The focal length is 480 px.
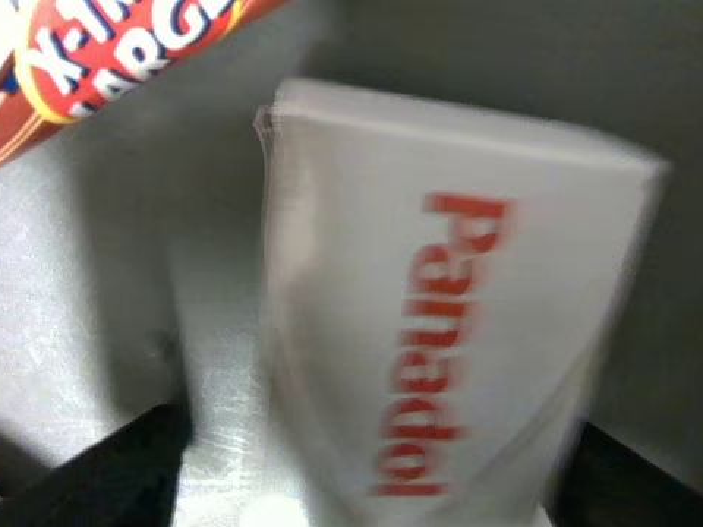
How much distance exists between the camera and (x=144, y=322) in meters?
0.089

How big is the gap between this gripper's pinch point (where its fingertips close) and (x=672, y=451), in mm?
67

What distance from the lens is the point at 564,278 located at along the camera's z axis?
0.067 metres

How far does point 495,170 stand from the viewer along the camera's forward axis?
0.061m

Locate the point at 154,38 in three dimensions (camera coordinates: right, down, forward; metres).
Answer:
(-0.025, -0.029, 0.061)

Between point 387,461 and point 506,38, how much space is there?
6.9 cm

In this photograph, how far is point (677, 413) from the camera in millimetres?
95

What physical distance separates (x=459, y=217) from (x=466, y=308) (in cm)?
1.3

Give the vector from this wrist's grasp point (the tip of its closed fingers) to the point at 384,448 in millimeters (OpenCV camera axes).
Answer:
(5, -5, -22)

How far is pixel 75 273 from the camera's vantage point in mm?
85

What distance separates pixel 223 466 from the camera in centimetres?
9.9

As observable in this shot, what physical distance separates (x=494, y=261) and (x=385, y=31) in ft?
0.129

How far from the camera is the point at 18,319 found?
0.088 meters

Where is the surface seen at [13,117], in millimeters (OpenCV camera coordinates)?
(-45, -19, 63)

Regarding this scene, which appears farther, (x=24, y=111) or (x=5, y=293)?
(x=5, y=293)

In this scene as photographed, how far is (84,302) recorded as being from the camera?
8.7 centimetres

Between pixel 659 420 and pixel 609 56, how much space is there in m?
0.072

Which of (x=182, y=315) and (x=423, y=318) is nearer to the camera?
(x=423, y=318)

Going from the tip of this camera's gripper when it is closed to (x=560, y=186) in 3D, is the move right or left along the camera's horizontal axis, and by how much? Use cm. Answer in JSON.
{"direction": "right", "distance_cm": 2.7}

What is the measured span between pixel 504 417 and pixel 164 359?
6.2 cm

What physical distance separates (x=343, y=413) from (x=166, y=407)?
0.041 meters

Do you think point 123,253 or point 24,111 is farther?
point 123,253

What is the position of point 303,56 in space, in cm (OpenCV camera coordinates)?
(-0.7, -3.2, 7.4)

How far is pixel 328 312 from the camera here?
6.8 centimetres
